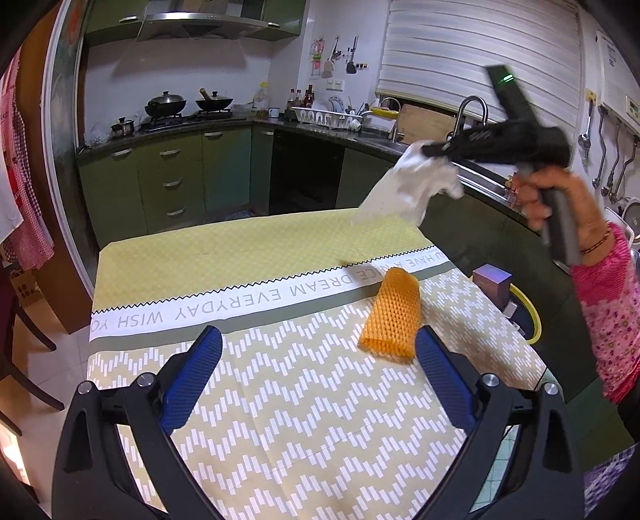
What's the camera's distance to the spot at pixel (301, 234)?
424 millimeters from the camera.
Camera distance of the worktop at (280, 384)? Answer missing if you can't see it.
220 millimeters, roughly.
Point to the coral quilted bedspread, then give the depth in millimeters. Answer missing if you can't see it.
missing
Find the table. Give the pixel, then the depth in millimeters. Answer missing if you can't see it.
(248, 256), 367 millimeters
